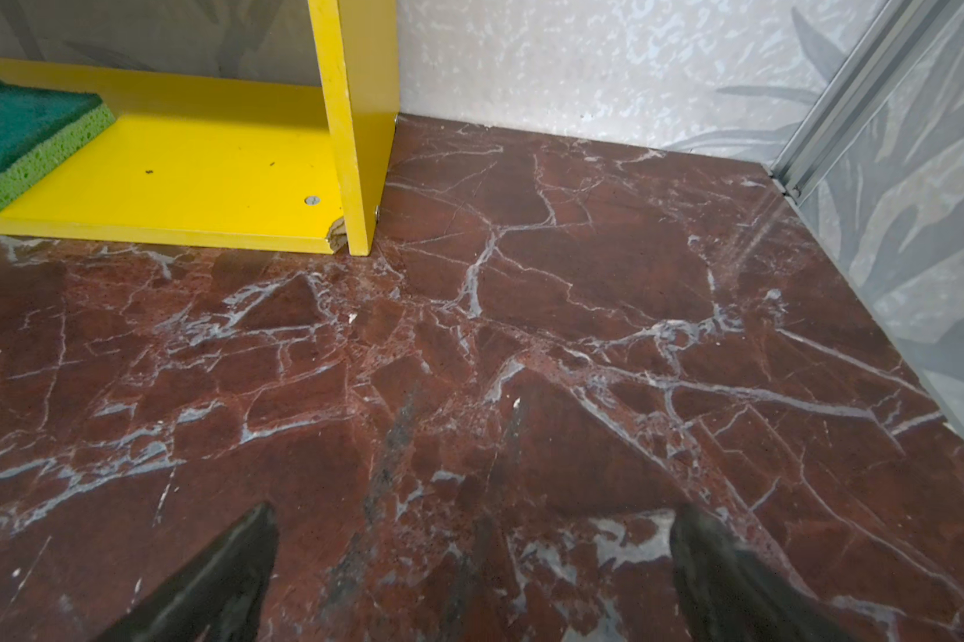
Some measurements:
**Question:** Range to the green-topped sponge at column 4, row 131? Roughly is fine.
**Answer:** About 250 millimeters.

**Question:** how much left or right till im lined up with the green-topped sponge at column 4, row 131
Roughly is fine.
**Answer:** From here, 293 millimeters left.

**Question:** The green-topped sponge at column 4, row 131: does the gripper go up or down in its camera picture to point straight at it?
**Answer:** That's a move up.

